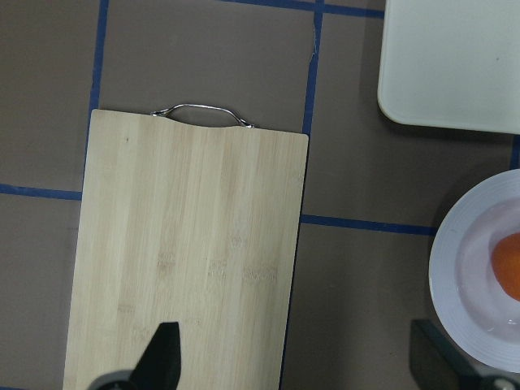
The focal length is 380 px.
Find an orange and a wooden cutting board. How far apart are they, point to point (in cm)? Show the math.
Orange: at (506, 252), depth: about 39.8 cm
Wooden cutting board: at (190, 207), depth: about 41.6 cm
Offset in the image plane: about 34.2 cm
Depth offset = 41.6 - 39.8 = 1.8 cm
Straight-line distance = sqrt(offset in the image plane^2 + depth offset^2) = sqrt(34.2^2 + 1.8^2) = 34.2 cm
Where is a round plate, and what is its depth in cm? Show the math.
Location: (477, 313)
Opposite edges: (474, 187), (474, 357)
Span in the image = 357 - 187 = 170 px
Actual span: about 18.6 cm
Depth = focal length * actual span / span in the image = 380 * 18.6 / 170 = 41.6 cm
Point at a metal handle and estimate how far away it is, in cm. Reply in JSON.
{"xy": [166, 111], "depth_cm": 41.8}
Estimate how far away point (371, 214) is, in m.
0.424
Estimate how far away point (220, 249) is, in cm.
41.8
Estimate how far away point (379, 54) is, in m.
0.417
